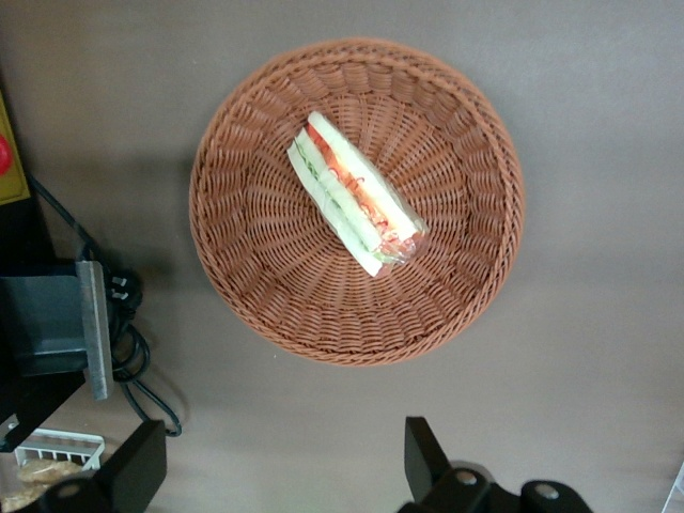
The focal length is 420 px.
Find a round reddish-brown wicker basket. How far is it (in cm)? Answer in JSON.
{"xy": [246, 267], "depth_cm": 41.6}
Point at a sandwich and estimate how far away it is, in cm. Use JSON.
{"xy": [355, 198], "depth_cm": 30.7}
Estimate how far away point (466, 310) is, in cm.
38.2
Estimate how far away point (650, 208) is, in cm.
39.6
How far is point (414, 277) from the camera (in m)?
0.422
